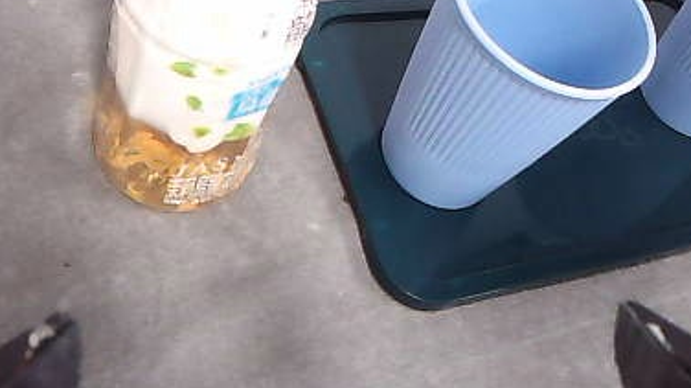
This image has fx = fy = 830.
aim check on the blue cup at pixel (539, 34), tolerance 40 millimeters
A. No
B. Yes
A
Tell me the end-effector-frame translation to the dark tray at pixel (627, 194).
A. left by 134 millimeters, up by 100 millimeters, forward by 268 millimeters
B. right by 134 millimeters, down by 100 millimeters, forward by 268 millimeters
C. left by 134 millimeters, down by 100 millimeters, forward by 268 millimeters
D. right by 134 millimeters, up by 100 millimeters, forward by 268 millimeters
B
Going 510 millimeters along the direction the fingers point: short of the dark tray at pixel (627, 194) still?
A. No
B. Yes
A
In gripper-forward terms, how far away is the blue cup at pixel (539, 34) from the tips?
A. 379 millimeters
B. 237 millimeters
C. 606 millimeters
B
